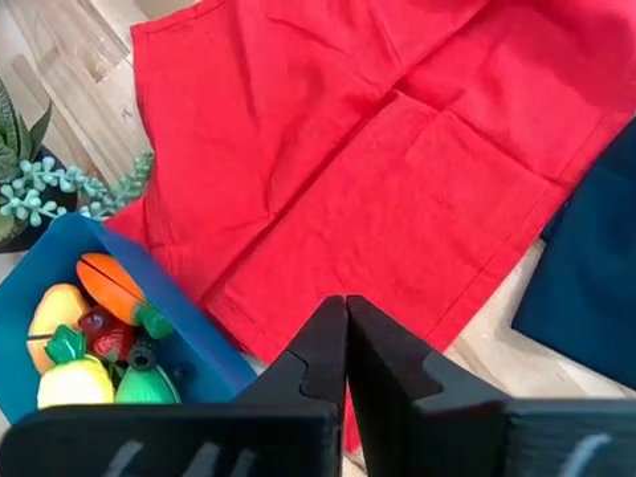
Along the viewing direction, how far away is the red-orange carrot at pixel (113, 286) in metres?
0.302
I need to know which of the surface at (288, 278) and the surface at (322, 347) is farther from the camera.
surface at (288, 278)
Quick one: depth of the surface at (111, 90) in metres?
0.392
